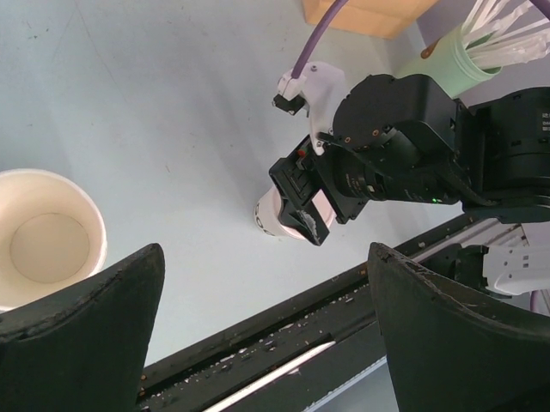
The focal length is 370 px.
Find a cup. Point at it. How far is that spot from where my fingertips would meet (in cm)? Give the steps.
Where the fingertips would meet: pixel (265, 251), depth ≈ 14.9 cm
Cup: pixel (443, 62), depth ≈ 63.9 cm
Ahead = object depth − fingertip depth = 63.9 − 14.9 = 49.0 cm
Right of the fingertips ≈ 30.5 cm
Down from the fingertips ≈ -27.2 cm
Straight-line distance = √(ahead² + right² + down²) = √(49.0² + 30.5² + (-27.2)²) = 63.8 cm
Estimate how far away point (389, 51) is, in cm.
75.5
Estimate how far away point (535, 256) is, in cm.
47.8
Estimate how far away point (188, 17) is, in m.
0.581
